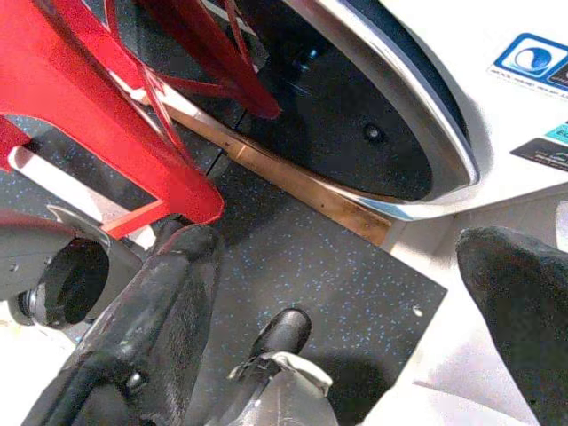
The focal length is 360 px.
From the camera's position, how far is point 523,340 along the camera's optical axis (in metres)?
0.075

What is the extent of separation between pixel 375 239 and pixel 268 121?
0.296m

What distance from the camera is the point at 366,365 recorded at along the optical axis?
602 mm

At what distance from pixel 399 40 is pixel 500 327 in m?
0.146

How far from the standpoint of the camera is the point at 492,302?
0.281 ft

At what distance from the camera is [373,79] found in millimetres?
196

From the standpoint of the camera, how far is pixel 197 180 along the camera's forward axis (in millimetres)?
545

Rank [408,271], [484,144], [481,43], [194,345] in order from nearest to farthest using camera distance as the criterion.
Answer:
1. [194,345]
2. [481,43]
3. [484,144]
4. [408,271]

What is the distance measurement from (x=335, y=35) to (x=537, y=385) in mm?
170

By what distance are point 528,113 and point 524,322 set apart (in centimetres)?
15.7

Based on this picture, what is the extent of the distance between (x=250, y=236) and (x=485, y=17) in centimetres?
53.0

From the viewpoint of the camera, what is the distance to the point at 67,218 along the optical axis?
32.6 cm

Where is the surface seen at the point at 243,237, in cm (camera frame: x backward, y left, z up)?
(-64.4, 7.2, -5.0)

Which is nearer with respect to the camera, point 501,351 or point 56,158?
point 501,351

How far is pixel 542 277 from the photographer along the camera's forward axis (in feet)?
0.223

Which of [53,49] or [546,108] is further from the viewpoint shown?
[53,49]

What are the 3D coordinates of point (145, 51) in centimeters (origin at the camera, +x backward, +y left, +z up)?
(-50.4, 19.4, 22.2)

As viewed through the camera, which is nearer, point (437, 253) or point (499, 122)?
point (499, 122)

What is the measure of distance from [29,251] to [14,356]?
55.2cm

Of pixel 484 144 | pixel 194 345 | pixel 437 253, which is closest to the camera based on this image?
pixel 194 345

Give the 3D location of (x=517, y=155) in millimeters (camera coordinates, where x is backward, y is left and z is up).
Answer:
(-232, -152, 35)

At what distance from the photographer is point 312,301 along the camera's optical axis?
0.622m

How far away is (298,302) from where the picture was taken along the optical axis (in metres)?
0.623
